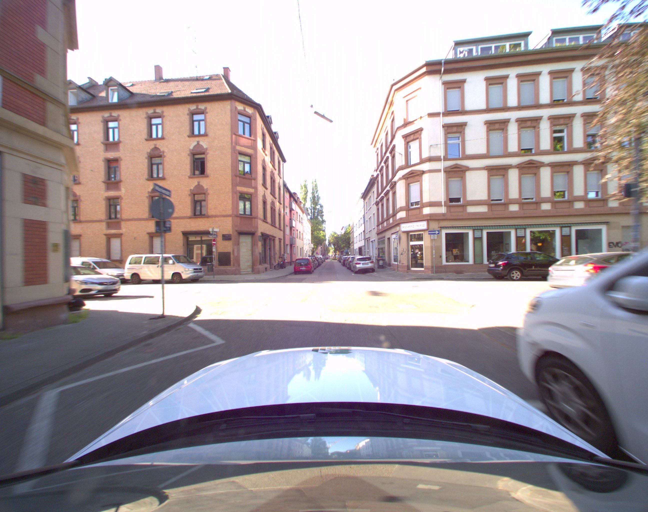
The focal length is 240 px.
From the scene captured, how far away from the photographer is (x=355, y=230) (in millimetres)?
59057

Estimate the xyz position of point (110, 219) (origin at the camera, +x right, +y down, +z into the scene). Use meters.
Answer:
(-18.55, -2.90, 20.62)

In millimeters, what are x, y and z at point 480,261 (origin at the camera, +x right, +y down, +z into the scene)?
(10946, 479, 17466)

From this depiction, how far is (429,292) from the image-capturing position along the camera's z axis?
9.53 metres

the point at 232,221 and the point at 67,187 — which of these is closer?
the point at 67,187

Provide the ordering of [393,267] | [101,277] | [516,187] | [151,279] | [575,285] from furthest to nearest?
[393,267] → [516,187] → [151,279] → [101,277] → [575,285]

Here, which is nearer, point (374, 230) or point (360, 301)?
point (360, 301)

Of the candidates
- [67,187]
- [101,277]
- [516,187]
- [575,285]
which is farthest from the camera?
[516,187]

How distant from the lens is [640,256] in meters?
1.54

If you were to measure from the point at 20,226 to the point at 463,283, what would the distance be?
1470 centimetres

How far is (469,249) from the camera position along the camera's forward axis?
1735cm

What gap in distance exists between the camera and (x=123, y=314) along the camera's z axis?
6.67 m

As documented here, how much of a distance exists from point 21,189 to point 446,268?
64.2 feet

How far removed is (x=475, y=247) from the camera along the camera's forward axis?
17.5 m

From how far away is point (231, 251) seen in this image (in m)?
19.5

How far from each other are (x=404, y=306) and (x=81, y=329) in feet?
25.8

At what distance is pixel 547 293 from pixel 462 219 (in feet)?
56.9

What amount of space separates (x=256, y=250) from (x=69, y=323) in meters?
15.1

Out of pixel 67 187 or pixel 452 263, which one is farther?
pixel 452 263

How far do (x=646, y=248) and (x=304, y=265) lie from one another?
67.5ft

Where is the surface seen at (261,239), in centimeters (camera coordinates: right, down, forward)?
(-599, -130, 2165)

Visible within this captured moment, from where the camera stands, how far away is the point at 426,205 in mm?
17785

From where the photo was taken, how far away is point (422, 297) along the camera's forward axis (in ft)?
27.8
